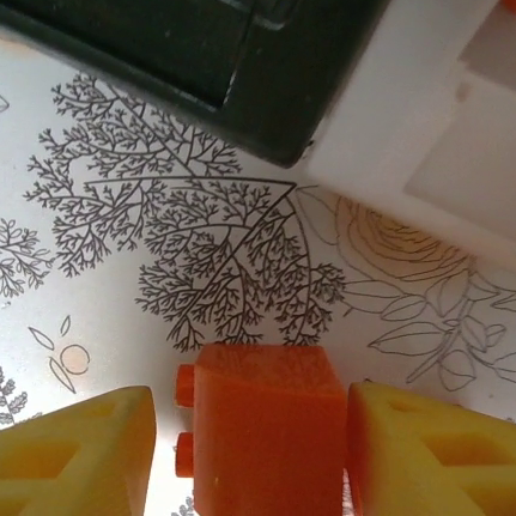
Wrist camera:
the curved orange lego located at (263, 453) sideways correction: Right: 0.002 m
